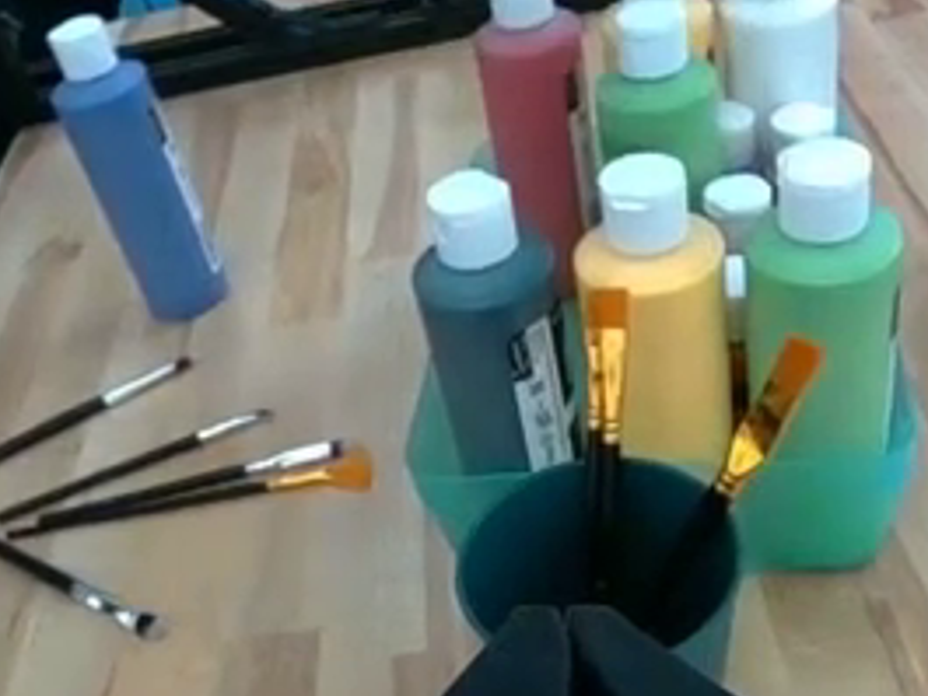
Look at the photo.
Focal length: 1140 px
### If this photo were mirrored top-to-bottom, would the blue bottle near x=106, y=99 appear on the left or right of the green bottle near x=660, y=92?
left

### Would pushing the blue bottle near x=106, y=99 to the right, as seen from the camera, move it toward the red bottle near x=534, y=36?
yes

